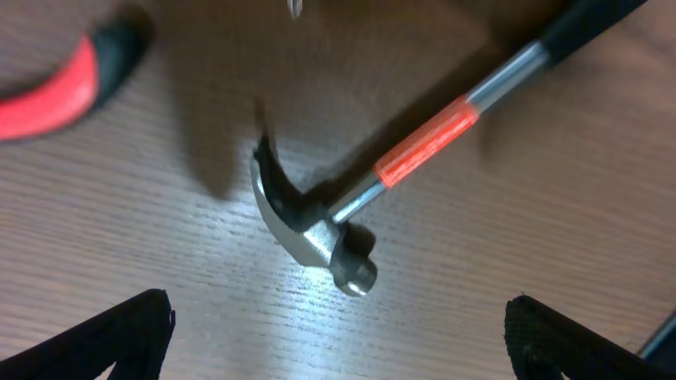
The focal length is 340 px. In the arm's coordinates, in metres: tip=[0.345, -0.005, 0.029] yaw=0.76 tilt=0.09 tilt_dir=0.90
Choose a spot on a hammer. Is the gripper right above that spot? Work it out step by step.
Hammer: pixel (308, 225)
Spot straight below the gripper: (331, 252)
Offset right in the image ≈ -0.007 m
Offset up in the image ≈ 0.011 m
Image right, in the arm's axes = (cos(yaw), sin(yaw)) = (cos(0.76), sin(0.76)) = (0.725, 0.689)
Image up, in the arm's axes = (-sin(yaw), cos(yaw)) = (-0.689, 0.725)
Move = offset right × image right + offset up × image up = -0.007 × (0.725, 0.689) + 0.011 × (-0.689, 0.725) = (-0.013, 0.003) m
Target = tip + move = (0.345, -0.005) + (-0.013, 0.003) = (0.332, -0.002) m
Length of the move = √((-0.013)² + 0.003²) = 0.013 m
Lined up (within 0.02 m)? 0.013 < 0.02, so yes
